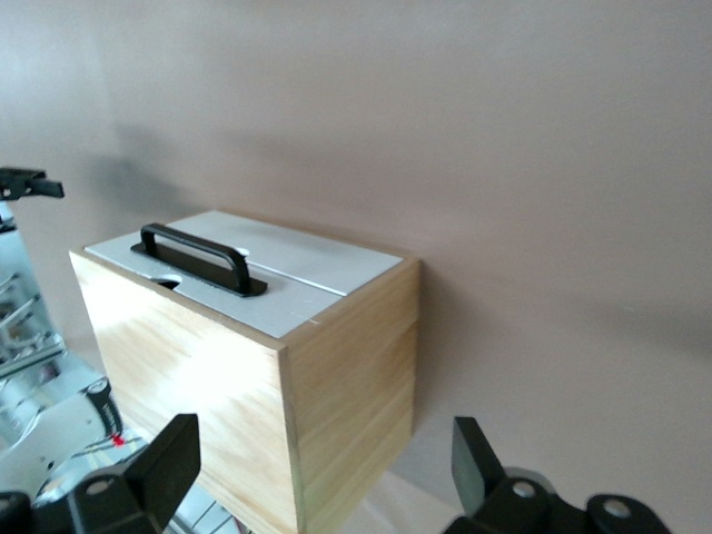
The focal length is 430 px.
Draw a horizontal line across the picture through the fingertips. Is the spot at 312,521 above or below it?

below

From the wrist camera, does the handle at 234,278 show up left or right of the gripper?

left

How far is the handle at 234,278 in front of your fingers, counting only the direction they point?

237mm

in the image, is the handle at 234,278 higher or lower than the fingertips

higher

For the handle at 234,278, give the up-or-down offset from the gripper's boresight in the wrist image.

24mm up

